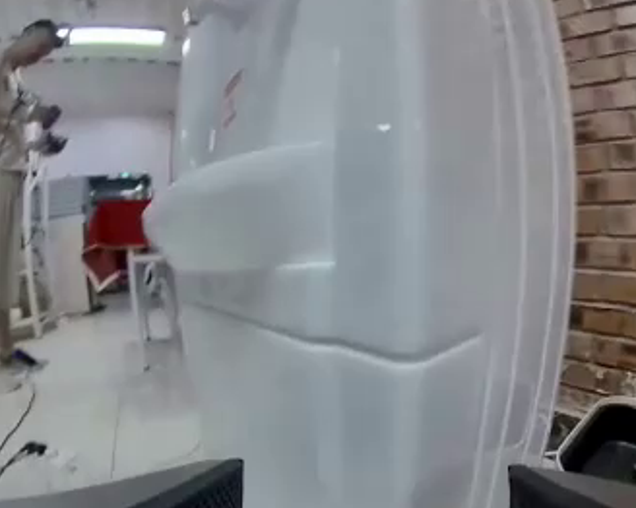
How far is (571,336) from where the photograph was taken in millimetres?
411

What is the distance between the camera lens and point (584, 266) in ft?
1.33

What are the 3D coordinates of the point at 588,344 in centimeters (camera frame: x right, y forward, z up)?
(49.6, 38.1, -14.5)

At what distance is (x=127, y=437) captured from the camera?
65.1cm

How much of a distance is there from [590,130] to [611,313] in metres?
0.34

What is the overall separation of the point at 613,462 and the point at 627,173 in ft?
1.56

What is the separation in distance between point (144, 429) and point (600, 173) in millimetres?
1233

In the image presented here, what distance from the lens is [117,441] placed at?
0.63 meters

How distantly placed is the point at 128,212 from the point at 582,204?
1.51m

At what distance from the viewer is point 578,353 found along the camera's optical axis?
0.39m

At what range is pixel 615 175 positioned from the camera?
36.1 centimetres

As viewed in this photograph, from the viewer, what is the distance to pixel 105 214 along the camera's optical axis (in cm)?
115.4

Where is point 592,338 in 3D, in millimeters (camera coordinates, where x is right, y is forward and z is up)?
(498, 376, -132)

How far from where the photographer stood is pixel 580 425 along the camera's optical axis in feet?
0.71

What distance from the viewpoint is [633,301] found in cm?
32.2

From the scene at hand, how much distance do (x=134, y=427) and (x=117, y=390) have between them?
37.9 cm

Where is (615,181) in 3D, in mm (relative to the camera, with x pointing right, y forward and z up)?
(505, 362, 161)

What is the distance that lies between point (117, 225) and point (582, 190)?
1525 mm
